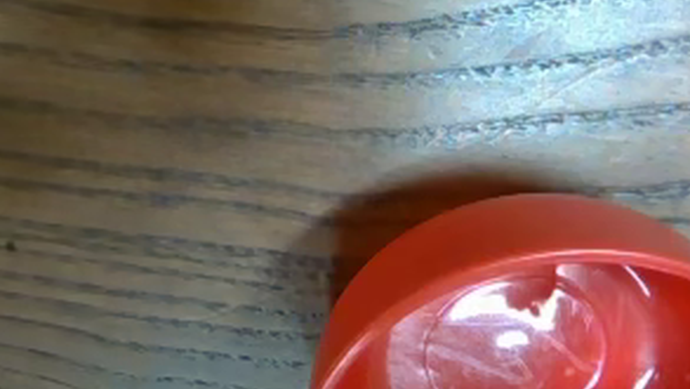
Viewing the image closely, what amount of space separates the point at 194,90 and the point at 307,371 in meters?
0.05

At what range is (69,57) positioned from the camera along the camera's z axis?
0.375ft

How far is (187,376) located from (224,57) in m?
0.05

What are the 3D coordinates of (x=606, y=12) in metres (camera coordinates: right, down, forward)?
(0.037, -0.026, 0.114)

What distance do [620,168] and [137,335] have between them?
0.267 ft

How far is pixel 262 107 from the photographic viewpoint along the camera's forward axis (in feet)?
0.38

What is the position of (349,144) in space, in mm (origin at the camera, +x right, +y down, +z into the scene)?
(0, -8, 119)

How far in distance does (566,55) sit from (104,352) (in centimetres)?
8.8

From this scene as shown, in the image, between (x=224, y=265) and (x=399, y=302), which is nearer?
(x=399, y=302)

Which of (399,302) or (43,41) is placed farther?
(43,41)

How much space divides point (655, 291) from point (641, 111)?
0.03m

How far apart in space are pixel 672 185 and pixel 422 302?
5.2 cm

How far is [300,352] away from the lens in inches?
5.04

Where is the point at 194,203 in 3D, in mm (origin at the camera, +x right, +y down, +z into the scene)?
(-24, 2, 121)

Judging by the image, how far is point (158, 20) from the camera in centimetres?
11.3

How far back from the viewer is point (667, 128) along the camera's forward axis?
0.12 meters

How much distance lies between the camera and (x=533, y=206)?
0.338 ft

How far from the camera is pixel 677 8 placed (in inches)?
4.49

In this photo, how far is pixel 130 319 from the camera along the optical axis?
0.13m

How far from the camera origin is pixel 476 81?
0.381 feet
